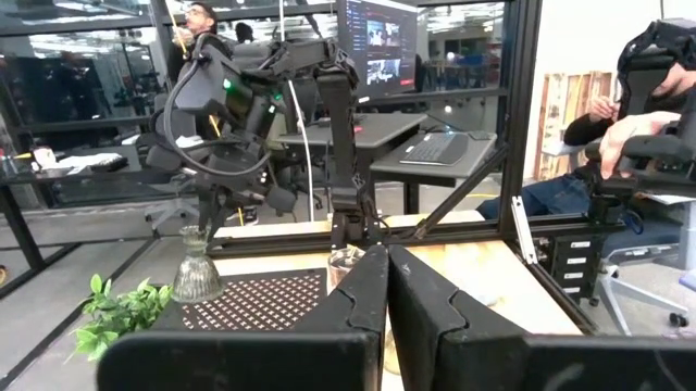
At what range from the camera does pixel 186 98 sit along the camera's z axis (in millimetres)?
400

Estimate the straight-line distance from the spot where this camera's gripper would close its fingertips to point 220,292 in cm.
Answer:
44.1

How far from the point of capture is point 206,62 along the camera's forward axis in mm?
399

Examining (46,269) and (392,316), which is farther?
(46,269)

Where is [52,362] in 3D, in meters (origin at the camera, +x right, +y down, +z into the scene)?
(-1.385, 0.757, 1.619)

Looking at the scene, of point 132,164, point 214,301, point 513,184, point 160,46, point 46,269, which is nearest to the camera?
point 214,301

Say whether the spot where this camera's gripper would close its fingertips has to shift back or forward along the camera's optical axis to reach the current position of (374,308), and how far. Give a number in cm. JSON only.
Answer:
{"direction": "back", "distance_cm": 4.3}

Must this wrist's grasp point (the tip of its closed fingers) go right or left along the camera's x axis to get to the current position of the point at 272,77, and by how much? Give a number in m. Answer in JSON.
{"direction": "left", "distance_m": 0.110}

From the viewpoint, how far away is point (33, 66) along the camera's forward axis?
9.643ft

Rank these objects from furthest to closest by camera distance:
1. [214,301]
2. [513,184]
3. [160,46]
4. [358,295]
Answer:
[160,46]
[513,184]
[214,301]
[358,295]

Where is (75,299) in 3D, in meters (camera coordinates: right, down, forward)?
(-1.627, 0.590, 2.056)

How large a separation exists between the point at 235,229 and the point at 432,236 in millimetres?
528

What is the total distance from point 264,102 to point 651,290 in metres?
2.204

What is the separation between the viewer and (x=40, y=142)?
3073 mm

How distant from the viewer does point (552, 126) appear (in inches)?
113.55

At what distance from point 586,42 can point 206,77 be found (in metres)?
3.210

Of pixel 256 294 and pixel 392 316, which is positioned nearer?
pixel 392 316

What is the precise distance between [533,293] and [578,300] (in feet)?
1.103

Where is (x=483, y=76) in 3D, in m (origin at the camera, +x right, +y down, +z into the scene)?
(1.189, -1.105, 3.149)

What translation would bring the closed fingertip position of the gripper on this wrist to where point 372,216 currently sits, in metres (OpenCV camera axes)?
(0.038, 0.020, 0.681)

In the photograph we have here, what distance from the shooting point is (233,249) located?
0.875 m

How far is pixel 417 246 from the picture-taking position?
0.837 m

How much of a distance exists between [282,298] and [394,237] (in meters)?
0.425

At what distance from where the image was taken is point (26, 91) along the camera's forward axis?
2.978 m

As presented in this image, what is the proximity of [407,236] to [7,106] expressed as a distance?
371.5cm

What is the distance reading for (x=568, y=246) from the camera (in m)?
0.833

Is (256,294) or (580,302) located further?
(580,302)
